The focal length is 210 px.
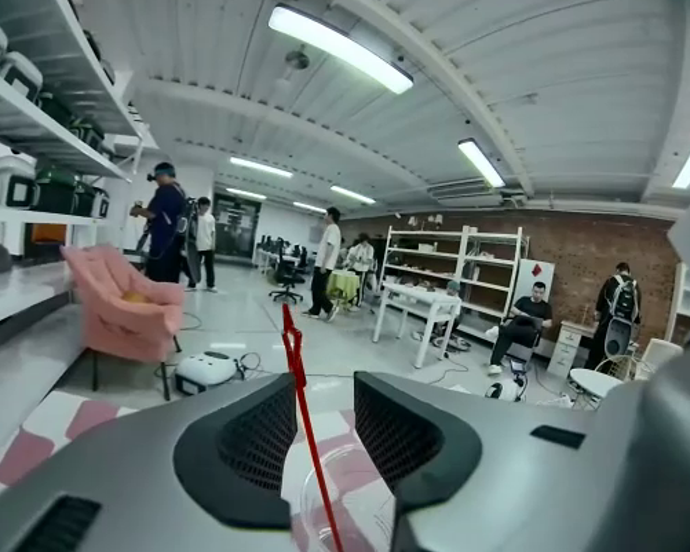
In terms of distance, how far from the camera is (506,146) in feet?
6.396

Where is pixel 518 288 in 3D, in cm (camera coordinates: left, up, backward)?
(-264.7, -20.3, -271.6)

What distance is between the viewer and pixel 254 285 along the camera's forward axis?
14.063 feet

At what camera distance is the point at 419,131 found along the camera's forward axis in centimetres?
240.2

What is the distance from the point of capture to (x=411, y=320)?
13.029 ft

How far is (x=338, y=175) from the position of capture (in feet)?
14.760

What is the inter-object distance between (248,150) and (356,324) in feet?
13.146

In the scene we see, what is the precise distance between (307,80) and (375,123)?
1.059 metres

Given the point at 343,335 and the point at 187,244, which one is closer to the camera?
the point at 187,244

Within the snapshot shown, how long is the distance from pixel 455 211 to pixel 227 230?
18.048 ft

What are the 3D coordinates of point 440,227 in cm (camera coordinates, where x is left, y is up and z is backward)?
(-201.3, 100.3, -416.9)

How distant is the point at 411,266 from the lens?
4868 millimetres

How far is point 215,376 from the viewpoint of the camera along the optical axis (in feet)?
3.374

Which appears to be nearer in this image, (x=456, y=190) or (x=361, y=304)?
(x=456, y=190)

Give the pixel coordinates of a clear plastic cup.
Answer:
(349, 537)

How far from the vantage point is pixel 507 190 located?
2.955 m

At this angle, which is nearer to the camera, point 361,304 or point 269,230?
point 361,304

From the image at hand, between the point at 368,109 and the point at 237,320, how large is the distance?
3120 millimetres

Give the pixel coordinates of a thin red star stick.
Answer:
(320, 475)
